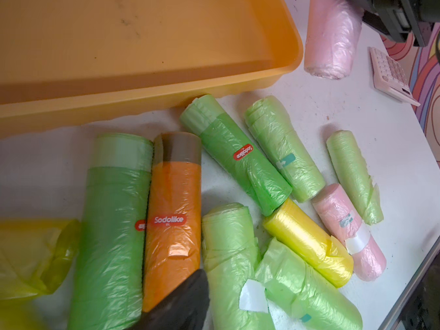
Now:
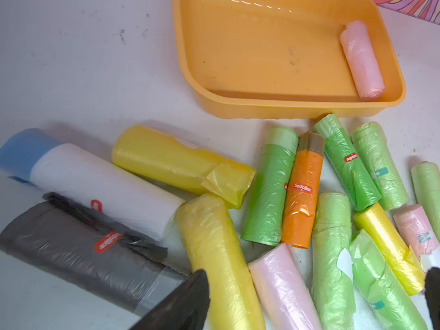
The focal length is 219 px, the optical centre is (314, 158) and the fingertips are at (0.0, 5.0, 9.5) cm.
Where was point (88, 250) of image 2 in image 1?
out of view
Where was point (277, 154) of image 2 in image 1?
[112, 182]
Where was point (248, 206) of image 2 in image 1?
[74, 279]
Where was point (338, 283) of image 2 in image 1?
[245, 328]
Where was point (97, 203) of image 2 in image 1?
out of view
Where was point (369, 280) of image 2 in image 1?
[289, 298]
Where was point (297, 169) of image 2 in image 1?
[156, 194]
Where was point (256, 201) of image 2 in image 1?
[82, 270]
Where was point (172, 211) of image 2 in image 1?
out of view
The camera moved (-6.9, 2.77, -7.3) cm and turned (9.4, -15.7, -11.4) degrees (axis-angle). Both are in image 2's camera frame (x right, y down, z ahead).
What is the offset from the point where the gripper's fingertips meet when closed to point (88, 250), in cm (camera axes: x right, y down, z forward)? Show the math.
In image 1: out of view, so can't triangulate
Depth ≈ 19.2 cm
Right of the camera ≈ -19.8 cm
Down from the camera ≈ 7.6 cm
From the fingertips = (right, down, depth) - fingertips = (-19.8, 7.6, 19.2) - (0.0, 5.0, 9.5) = (-19.8, 2.6, 9.7) cm
If I closed now, would that point be between the fingertips? no
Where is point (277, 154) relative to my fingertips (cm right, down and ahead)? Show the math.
In image 1: (112, 182)
Lens distortion: small
Without the rotation = (112, 182) rotated by (-9.4, 15.7, 11.4) degrees = (196, 183)
Disparity in x = 196 - 277 = -81 px
Pixels from centre = 196 - 314 = -118 px
Depth = (focal length · move right - pixels from centre · move ahead) / disparity = (219 · (-6.9) - (-118) · (-7.3)) / (-81) = (-1511.1 - 861.4) / (-81) = -2372.5 / (-81) = 29.3 cm
Right of the camera = (x - centre x) · depth / focal length = (277 - 314) · 29.3 / 219 = -5.0 cm
Down from the camera = (y - centre y) · depth / focal length = (154 - 158) · 29.3 / 219 = -0.5 cm
From the fingertips = (right, down, depth) - fingertips = (-5.0, -0.5, 29.3) - (0.0, 5.0, 9.5) = (-5.0, -5.5, 19.8) cm
If I closed now, would that point be between the fingertips? no
